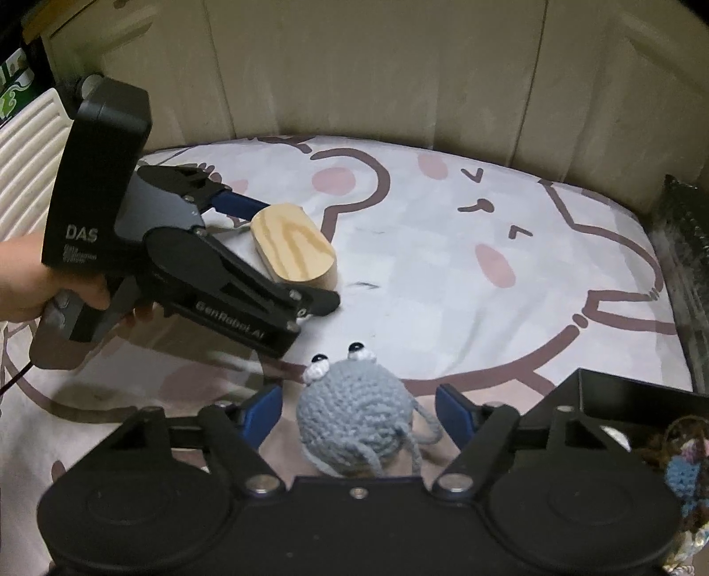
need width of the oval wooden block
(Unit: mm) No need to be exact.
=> 45 millimeters
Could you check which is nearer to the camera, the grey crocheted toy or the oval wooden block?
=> the grey crocheted toy
